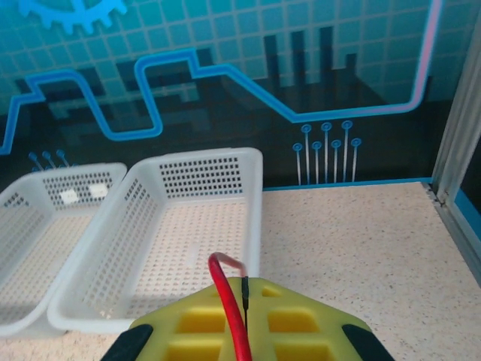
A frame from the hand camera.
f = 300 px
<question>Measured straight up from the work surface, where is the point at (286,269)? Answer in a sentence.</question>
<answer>Relative to the work surface, the height of the point at (286,269) is 0.0 centimetres.</answer>
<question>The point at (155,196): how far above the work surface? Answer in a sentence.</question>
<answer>Measured up from the work surface, the point at (155,196) is at 3.9 centimetres.</answer>
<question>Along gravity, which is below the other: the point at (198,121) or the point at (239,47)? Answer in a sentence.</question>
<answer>Of the point at (198,121) and the point at (239,47), the point at (198,121) is lower.</answer>
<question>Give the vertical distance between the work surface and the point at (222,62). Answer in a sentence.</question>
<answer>The point at (222,62) is 26.3 centimetres above the work surface.</answer>
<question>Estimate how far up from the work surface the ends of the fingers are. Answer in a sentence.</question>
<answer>To bring its tips level with the work surface, the hand must descend 32.1 centimetres.</answer>
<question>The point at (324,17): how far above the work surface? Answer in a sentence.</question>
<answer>The point at (324,17) is 30.7 centimetres above the work surface.</answer>
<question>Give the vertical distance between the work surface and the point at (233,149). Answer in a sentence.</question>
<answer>Relative to the work surface, the height of the point at (233,149) is 10.7 centimetres.</answer>
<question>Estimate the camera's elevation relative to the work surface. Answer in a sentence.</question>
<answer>The camera is 40.5 centimetres above the work surface.</answer>
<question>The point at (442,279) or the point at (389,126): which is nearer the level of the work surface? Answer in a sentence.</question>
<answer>The one that's lower is the point at (442,279).</answer>
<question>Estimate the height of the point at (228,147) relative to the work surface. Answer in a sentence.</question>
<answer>Relative to the work surface, the height of the point at (228,147) is 10.0 centimetres.</answer>
